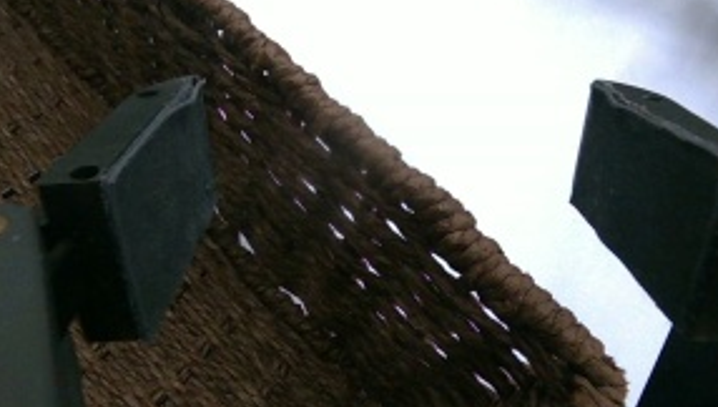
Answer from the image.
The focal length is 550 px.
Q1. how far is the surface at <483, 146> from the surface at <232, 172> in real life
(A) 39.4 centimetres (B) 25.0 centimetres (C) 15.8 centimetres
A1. C

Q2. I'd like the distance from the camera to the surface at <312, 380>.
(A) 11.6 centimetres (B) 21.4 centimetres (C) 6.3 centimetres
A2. B

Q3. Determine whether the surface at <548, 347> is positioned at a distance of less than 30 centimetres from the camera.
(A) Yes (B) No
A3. A

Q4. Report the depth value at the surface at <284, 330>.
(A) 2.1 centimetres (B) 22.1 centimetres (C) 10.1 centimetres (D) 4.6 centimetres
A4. B

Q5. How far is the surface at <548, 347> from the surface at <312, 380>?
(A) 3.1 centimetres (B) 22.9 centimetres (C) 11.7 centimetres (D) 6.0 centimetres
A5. C

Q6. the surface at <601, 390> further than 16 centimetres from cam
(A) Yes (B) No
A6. B

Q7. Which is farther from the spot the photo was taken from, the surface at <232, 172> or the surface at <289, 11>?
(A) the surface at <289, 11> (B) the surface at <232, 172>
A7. A

